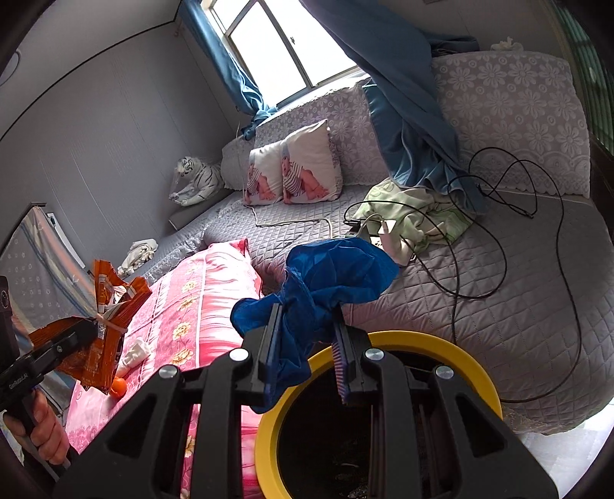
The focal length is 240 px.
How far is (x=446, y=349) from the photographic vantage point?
215 millimetres

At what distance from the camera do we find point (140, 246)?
1.748 metres

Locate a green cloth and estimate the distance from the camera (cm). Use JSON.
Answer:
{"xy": [414, 215], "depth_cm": 53.7}

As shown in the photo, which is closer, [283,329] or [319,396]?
[283,329]

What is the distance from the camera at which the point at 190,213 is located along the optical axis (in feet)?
6.933

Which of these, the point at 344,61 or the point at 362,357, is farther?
the point at 344,61

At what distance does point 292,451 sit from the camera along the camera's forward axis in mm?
225

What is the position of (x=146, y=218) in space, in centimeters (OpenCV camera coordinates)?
(-170.6, -32.9, 207.6)

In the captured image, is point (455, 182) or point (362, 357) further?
point (455, 182)

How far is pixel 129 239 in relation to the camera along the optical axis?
1990mm

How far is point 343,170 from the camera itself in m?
1.081

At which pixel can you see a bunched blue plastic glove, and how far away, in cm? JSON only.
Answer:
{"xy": [326, 280], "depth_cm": 11.4}

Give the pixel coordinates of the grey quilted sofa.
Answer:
[517, 307]

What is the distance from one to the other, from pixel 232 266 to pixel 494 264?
0.652 m

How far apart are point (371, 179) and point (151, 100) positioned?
254.9 cm

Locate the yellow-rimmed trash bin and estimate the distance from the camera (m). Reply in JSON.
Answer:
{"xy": [441, 345], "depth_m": 0.222}

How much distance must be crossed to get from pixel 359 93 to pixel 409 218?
710 mm

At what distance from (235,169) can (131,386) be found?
2.000m

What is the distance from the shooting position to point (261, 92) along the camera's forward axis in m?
1.703

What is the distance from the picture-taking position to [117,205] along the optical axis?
6.079 feet

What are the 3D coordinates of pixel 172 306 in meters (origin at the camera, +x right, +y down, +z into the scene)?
(-0.335, 0.140, 0.507)
